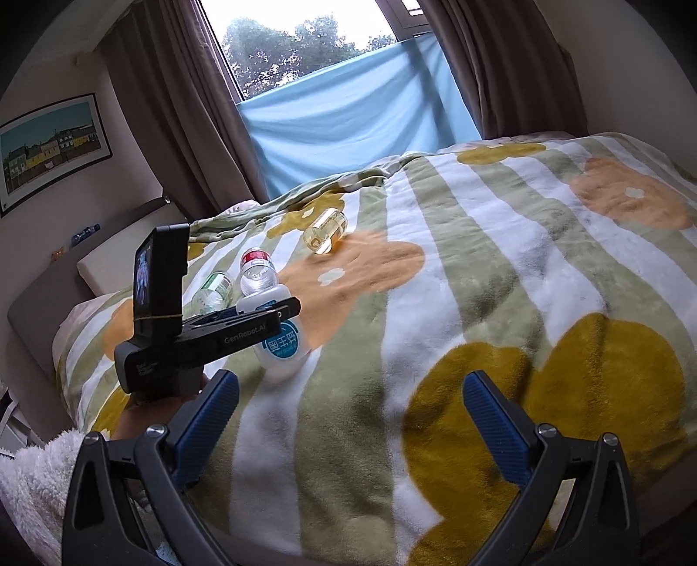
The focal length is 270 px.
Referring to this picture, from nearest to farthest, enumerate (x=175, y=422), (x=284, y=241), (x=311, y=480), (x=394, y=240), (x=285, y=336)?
(x=175, y=422)
(x=311, y=480)
(x=285, y=336)
(x=394, y=240)
(x=284, y=241)

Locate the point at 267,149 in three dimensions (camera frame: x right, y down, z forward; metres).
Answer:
(-0.398, -0.715, 1.129)

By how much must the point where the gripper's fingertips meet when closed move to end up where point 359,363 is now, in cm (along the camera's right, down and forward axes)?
(0.8, 2.1, 8.8)

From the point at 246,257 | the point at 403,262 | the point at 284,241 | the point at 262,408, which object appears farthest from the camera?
the point at 284,241

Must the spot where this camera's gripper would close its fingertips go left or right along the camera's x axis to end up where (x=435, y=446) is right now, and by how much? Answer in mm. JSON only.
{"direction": "right", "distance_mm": 56}

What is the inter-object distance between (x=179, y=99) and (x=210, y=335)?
1.298 meters

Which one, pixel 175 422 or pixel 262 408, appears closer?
pixel 175 422

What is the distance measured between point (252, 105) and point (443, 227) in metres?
1.207

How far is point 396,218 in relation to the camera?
0.473 metres

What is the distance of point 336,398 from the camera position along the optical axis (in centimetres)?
19.4

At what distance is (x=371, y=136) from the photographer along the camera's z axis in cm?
110.3

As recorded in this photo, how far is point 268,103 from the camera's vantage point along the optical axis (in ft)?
3.288

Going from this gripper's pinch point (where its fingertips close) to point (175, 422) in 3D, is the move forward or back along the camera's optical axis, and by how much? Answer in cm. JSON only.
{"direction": "back", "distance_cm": 5.9}

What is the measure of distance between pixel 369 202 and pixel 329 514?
0.604 metres

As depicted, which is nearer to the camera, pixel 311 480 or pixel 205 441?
pixel 205 441

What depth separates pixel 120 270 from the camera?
812 mm

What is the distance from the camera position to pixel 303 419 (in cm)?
19.0

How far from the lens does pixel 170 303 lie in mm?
148

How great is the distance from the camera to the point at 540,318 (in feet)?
0.568

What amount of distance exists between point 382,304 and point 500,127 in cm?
117.1

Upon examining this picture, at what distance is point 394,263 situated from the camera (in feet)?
1.117

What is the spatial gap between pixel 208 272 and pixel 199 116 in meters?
0.808

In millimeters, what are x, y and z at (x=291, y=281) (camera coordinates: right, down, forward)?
(-92, -21, 423)

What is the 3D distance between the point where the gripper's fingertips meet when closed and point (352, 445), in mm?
75

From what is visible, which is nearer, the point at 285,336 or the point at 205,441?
the point at 205,441

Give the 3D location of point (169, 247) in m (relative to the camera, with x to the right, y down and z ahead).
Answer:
(-0.122, -0.032, 0.150)

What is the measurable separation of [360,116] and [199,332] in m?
1.248
